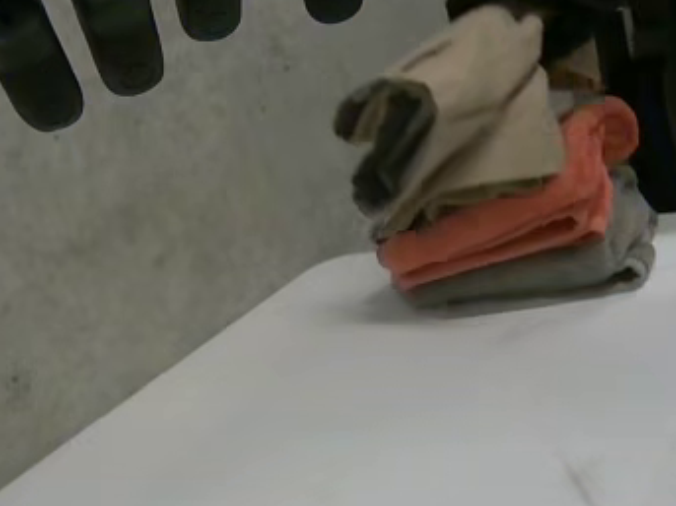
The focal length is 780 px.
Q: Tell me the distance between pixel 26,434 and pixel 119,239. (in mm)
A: Roughly 212 millimeters.
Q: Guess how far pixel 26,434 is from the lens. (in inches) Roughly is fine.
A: The depth is 28 inches.
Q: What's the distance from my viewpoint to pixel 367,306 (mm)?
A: Around 786 millimeters.
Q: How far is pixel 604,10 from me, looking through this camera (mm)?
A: About 593 millimeters.
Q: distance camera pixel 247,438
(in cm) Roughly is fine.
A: Estimated at 59 centimeters.
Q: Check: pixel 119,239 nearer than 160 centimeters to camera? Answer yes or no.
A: yes
